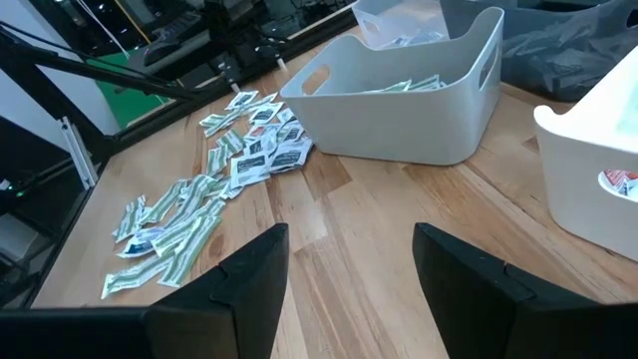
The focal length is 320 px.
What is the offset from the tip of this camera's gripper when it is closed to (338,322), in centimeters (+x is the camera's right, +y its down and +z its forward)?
(-0.1, 7.9, 10.9)

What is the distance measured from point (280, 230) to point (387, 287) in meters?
0.150

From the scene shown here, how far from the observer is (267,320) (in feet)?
0.260

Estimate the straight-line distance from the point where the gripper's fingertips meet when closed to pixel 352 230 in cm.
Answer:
16.7

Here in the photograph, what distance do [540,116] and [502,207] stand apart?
84 millimetres

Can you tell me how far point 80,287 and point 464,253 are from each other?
0.445 metres

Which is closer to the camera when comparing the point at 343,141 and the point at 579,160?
the point at 579,160

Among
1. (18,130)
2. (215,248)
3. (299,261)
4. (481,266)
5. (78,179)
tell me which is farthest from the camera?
(18,130)

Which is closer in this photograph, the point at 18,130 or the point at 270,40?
the point at 270,40

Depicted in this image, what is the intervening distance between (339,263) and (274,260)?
17.8 cm

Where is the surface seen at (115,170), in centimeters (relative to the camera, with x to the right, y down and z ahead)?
(-40.5, -1.8, 61.8)

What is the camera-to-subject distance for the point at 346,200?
0.304 metres

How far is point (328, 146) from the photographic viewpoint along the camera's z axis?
1.167 feet

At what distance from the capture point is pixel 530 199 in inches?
9.05

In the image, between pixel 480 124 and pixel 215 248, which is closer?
pixel 480 124

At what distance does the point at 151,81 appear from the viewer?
2.135 feet

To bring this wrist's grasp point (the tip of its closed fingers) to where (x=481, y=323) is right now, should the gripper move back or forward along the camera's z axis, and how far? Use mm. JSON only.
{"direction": "back", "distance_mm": 42}

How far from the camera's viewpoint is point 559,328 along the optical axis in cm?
4.8

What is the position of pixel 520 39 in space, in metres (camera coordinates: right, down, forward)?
(0.180, -0.128, 0.291)

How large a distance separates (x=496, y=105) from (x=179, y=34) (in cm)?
104.5

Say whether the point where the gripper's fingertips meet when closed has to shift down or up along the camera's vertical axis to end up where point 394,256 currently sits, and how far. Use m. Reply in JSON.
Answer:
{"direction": "down", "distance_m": 0.039}

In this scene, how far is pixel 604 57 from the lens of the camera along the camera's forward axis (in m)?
0.263

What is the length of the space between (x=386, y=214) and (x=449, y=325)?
19.3 centimetres

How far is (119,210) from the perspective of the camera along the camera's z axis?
18.85 inches

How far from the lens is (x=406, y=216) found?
26.3 cm

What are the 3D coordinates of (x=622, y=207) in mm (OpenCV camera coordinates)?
(152, 14, 162)

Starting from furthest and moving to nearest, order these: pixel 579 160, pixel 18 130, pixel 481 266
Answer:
pixel 18 130 > pixel 579 160 > pixel 481 266
